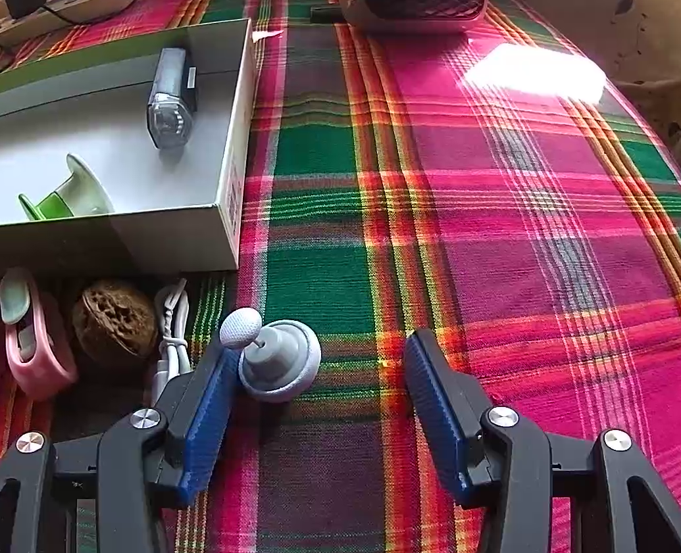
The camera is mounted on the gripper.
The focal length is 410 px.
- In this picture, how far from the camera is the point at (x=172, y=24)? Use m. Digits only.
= 0.276
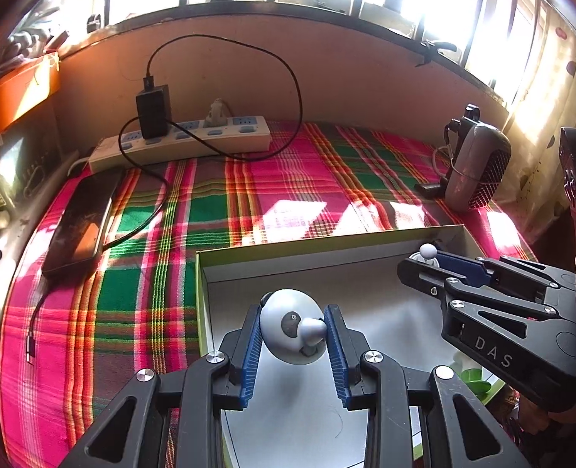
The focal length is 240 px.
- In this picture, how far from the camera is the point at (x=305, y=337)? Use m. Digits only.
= 0.099
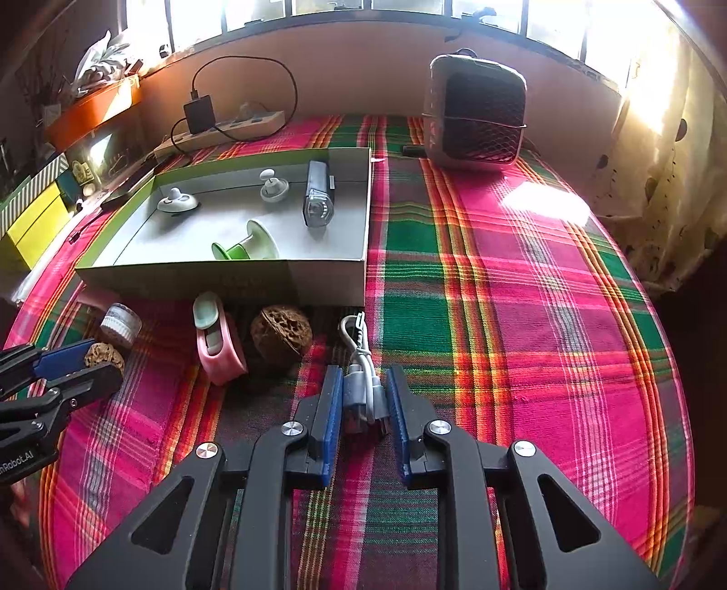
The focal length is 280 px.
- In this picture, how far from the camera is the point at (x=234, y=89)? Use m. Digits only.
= 0.389
